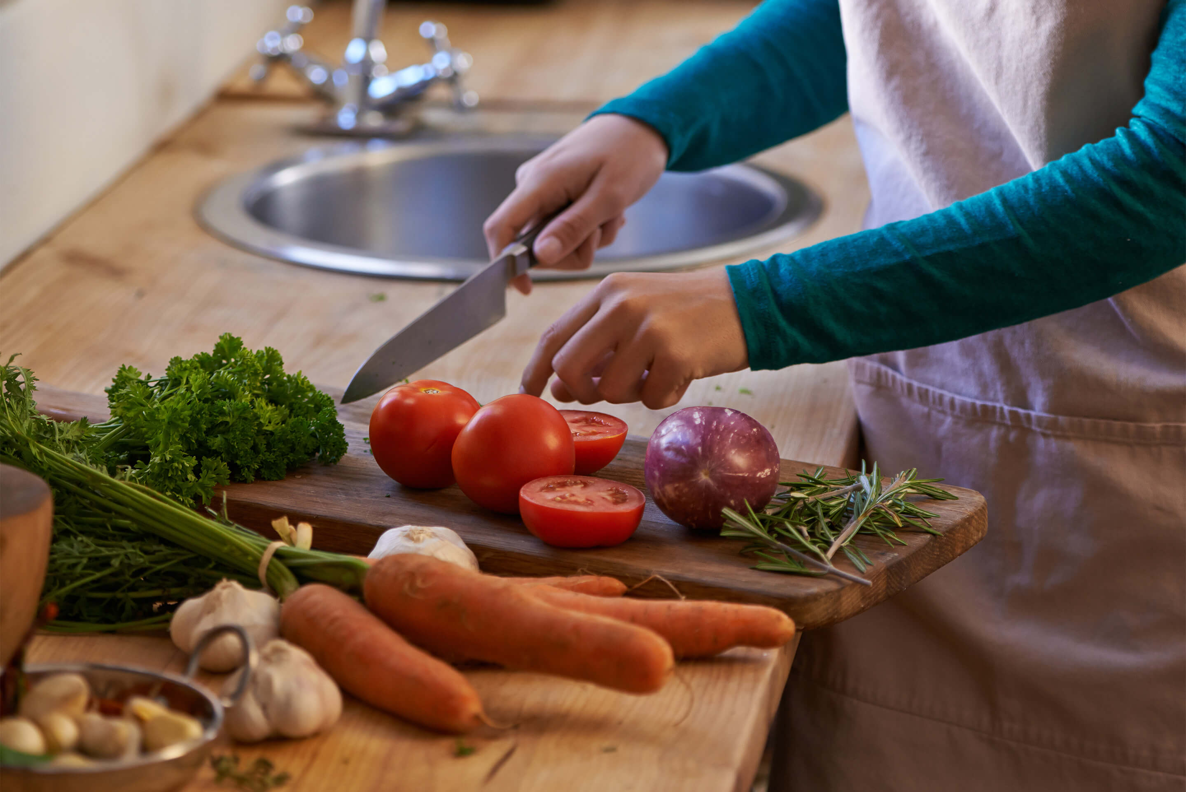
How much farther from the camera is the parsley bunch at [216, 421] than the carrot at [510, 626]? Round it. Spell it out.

fifteen centimetres

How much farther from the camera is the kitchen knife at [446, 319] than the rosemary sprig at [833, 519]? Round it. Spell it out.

twenty-four centimetres

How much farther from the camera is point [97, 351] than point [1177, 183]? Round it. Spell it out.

thirty centimetres

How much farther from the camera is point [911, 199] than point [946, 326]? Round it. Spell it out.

twenty-two centimetres

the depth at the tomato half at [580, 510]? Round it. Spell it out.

one hundred two centimetres

